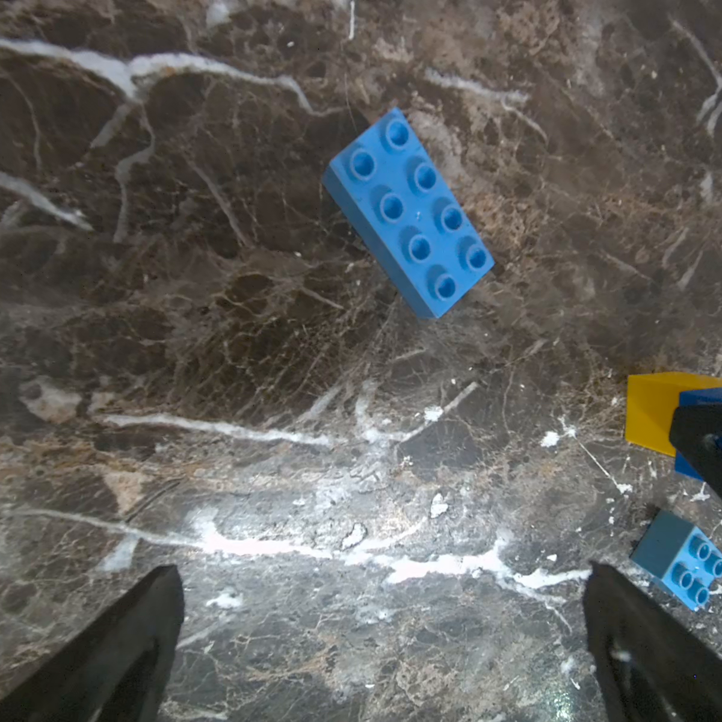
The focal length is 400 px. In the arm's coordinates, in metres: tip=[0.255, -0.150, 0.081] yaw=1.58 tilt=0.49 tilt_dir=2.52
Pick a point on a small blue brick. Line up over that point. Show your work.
Small blue brick: at (677, 555)
Where the gripper would land: (328, 481)
Gap right in the image ≈ 0.172 m
Gap up in the image ≈ -0.050 m
Image right, in the arm's axes = (cos(yaw), sin(yaw)) = (cos(1.58), sin(1.58)) = (-0.009, 1.000)
Image up, in the arm's axes = (-sin(yaw), cos(yaw)) = (-1.000, -0.009)
Move = gap right · image right + gap up · image up = 0.172 · (-0.009, 1.000) + (-0.050) · (-1.000, -0.009) = (0.048, 0.172) m
New position = tip + move = (0.255, -0.150) + (0.048, 0.172) = (0.303, 0.022) m
Distance to move = √(0.048² + 0.172²) = 0.179 m
Lined up to begin with (within 0.02 m)? 0.179 ≥ 0.02, so no
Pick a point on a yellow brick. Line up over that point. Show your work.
Yellow brick: at (653, 389)
Where the gripper would land: (328, 481)
Gap right in the image ≈ 0.153 m
Gap up in the image ≈ 0.030 m
Image right, in the arm's axes = (cos(yaw), sin(yaw)) = (cos(1.58), sin(1.58)) = (-0.009, 1.000)
Image up, in the arm's axes = (-sin(yaw), cos(yaw)) = (-1.000, -0.009)
Move = gap right · image right + gap up · image up = 0.153 · (-0.009, 1.000) + 0.030 · (-1.000, -0.009) = (-0.031, 0.153) m
New position = tip + move = (0.255, -0.150) + (-0.031, 0.153) = (0.224, 0.003) m
Distance to move = √((-0.031)² + 0.153²) = 0.156 m
Lined up to begin with (within 0.02 m)? 0.156 ≥ 0.02, so no
